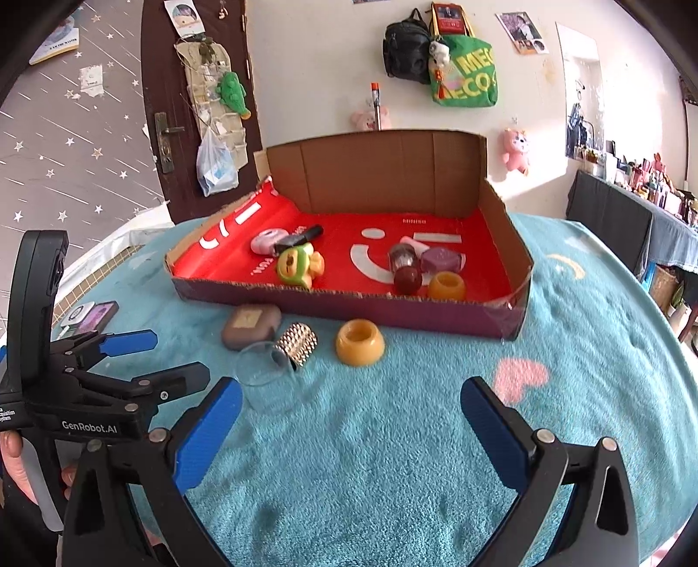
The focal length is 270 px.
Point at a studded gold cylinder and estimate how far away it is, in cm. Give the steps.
Location: (299, 341)
Opposite edges: (284, 332), (310, 355)
Apparent span = √((310 − 284)² + (355 − 332)²) = 35 px
Real span ≈ 2.6 cm
Distance = focal length × real span / apparent span = 270 × 2.6 / 35 = 20.1 cm
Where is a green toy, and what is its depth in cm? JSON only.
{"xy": [231, 91], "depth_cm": 84.9}
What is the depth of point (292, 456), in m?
0.140
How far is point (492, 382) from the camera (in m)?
0.163
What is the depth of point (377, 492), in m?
0.118
